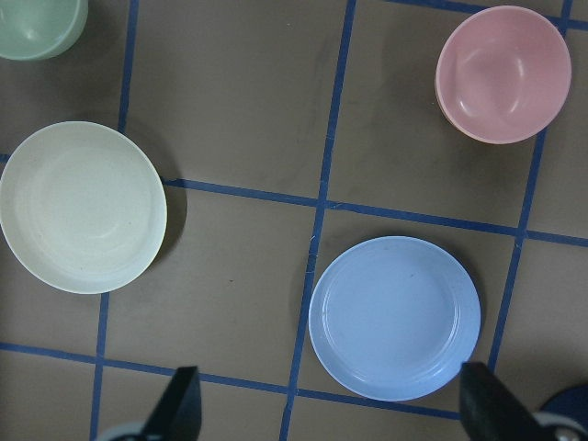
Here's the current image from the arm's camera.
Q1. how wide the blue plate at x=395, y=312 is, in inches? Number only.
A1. 7.8

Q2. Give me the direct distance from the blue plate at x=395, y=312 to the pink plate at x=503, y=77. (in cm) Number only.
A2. 29.2

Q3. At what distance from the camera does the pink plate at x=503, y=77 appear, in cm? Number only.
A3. 46.7

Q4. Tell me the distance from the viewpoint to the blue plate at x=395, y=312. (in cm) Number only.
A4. 51.4

